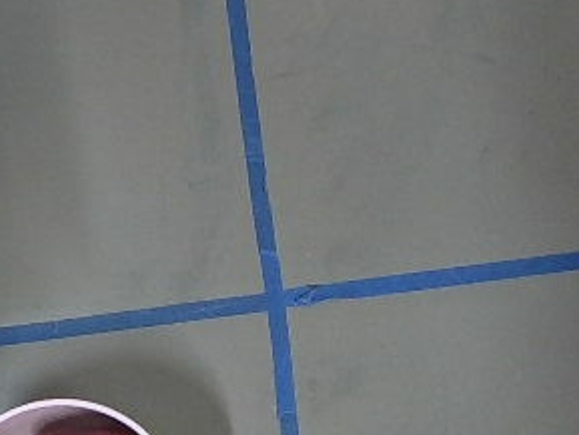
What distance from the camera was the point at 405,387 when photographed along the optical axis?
0.51 metres

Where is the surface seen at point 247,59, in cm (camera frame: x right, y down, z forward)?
(-2.3, -8.4, 49.9)

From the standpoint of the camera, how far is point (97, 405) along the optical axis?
0.45 m

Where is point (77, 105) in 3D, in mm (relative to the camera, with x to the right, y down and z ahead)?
(-113, -60, 490)

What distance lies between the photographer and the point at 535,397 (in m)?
0.52

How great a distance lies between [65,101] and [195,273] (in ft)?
0.38

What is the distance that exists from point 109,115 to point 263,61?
3.43 inches

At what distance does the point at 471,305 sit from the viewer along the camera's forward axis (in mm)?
514

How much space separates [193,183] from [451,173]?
139 mm

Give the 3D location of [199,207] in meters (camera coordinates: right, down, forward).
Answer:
(-0.048, -0.005, 0.497)

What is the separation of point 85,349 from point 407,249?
0.18m

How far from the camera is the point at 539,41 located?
51.7 cm

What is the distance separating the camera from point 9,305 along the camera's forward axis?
487 millimetres

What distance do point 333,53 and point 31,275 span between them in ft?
0.66

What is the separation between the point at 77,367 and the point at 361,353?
0.505 feet

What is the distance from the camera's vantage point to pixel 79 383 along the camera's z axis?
0.49 m

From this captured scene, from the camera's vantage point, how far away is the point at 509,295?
51.6cm

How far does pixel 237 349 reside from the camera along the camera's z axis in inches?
19.71
